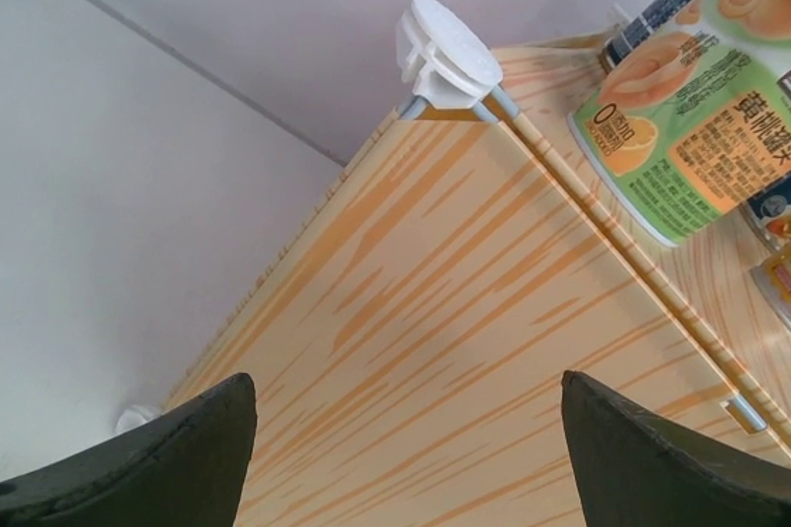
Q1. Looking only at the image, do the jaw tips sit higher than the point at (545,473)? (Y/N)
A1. Y.

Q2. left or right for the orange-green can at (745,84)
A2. With respect to the fingers, the orange-green can at (745,84) is located on the right.

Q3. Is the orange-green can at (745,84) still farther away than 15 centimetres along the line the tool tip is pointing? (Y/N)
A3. N.

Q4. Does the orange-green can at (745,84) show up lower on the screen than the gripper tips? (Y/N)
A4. N.

